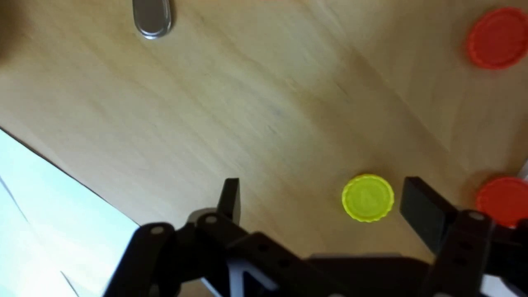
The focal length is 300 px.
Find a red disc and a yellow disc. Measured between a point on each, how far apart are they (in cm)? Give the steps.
Red disc: pixel (504, 200), depth ≈ 18.3 cm
Yellow disc: pixel (368, 198), depth ≈ 19.4 cm
Difference in the image plane ≈ 7.8 cm
Depth difference = 19.4 − 18.3 = 1.1 cm
Total distance = √(difference in the image plane² + depth difference²) = √(7.8² + 1.1²) = 7.9 cm
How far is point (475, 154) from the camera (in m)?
0.186
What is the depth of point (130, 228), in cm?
22.3
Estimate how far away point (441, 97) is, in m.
0.181
